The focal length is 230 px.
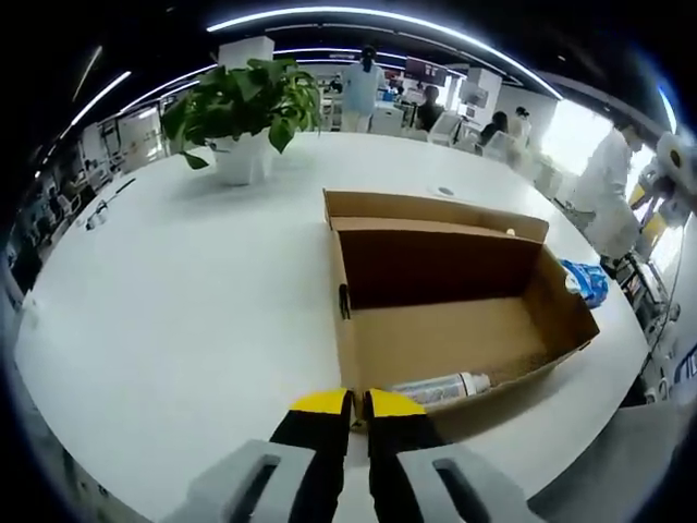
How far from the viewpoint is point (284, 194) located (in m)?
0.416

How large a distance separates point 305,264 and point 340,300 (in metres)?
0.147

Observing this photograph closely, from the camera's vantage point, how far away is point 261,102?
0.295 metres

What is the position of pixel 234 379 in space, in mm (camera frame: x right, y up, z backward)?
(-120, -92, -184)

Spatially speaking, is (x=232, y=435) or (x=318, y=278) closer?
(x=232, y=435)

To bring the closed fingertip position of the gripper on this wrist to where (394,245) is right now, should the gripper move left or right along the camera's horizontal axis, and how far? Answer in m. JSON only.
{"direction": "right", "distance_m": 0.037}

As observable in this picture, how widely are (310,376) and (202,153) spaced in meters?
0.932

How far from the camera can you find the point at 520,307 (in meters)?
0.278

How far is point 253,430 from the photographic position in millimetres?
155

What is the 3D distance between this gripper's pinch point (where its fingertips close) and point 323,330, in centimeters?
11.4

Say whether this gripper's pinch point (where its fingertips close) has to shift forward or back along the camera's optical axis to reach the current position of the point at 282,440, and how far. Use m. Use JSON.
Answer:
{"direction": "back", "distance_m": 0.065}

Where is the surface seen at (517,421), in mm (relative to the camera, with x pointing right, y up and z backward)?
(174, -150, -172)

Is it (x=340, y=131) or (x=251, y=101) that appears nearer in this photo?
(x=251, y=101)

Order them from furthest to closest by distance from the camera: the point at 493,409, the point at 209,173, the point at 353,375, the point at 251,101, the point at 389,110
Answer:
the point at 389,110
the point at 209,173
the point at 251,101
the point at 493,409
the point at 353,375

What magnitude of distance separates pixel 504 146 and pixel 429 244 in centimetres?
309.0

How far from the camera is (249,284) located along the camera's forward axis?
26.1 centimetres

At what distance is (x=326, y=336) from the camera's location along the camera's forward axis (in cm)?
22.9

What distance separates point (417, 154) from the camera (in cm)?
71.8

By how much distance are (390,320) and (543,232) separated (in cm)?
26.5

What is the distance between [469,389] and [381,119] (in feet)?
10.134

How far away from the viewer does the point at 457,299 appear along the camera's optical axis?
10.86 inches

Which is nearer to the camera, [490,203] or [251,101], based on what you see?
[251,101]

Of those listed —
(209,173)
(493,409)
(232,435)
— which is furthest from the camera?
(209,173)

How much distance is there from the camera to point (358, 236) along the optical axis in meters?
0.205

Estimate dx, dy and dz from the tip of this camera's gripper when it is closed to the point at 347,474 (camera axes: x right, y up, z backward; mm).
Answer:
(-7, -107, -17)

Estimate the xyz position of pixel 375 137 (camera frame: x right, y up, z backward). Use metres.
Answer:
(0.066, 0.606, -0.816)

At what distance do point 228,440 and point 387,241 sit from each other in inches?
9.43
